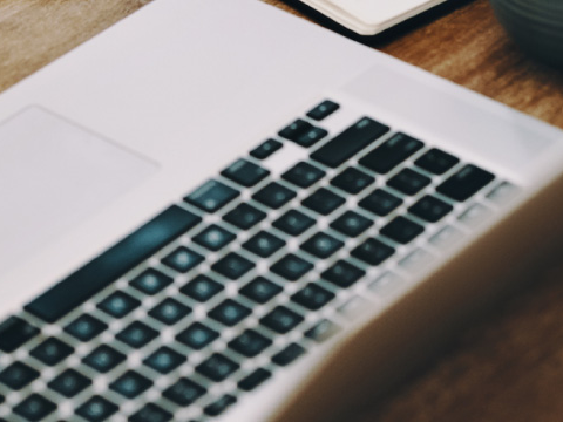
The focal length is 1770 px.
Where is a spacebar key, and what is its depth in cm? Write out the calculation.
Location: (112, 263)
Opposite edges: (32, 314), (191, 212)
Size in pixels = sqrt((191 - 32)**2 + (314 - 212)**2) = 189 px
Real size ~ 8.2 cm
Depth = focal length * real size / size in pixels = 1770 * 8.2 / 189 = 76.8 cm
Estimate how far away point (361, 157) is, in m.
0.81
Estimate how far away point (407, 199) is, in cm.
78.8
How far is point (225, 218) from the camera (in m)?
0.79
